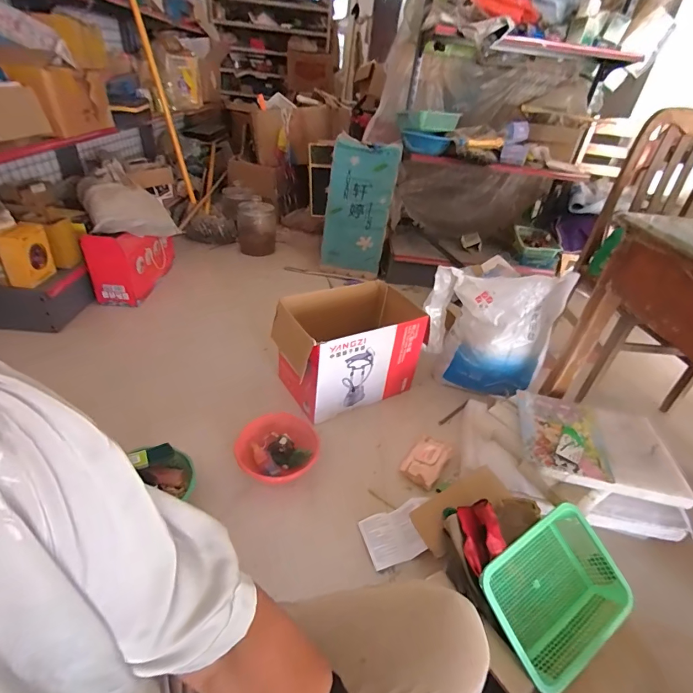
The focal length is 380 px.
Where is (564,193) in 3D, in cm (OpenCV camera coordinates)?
(133.4, -93.5, 235.4)

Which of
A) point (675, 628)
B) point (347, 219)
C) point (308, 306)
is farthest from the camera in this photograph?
point (347, 219)

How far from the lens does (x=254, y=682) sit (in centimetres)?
27.2

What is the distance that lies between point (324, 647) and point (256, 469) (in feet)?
2.496

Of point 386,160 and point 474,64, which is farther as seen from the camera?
point 474,64

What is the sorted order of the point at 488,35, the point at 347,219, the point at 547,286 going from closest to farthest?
the point at 547,286 → the point at 488,35 → the point at 347,219

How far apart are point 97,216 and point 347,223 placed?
1180 mm

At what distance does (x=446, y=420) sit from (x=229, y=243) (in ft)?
6.183

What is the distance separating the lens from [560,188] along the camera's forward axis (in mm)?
2330

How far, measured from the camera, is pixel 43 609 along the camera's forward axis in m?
0.163

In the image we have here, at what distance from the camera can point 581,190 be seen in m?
2.244

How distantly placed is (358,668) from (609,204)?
1796 mm

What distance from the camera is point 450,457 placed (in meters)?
1.166

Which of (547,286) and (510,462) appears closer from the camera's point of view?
(510,462)

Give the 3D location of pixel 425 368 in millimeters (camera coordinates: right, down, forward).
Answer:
(313, 89, 1529)

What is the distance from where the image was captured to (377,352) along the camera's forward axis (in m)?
1.223

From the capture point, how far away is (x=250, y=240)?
249.6cm

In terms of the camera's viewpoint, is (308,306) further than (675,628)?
Yes

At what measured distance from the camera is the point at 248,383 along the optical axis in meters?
1.615

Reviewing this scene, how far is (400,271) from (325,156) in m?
0.769

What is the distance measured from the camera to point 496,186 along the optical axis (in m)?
2.403

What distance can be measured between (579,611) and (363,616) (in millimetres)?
682

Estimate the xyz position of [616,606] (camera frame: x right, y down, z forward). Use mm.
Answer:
(542, 522, 773)
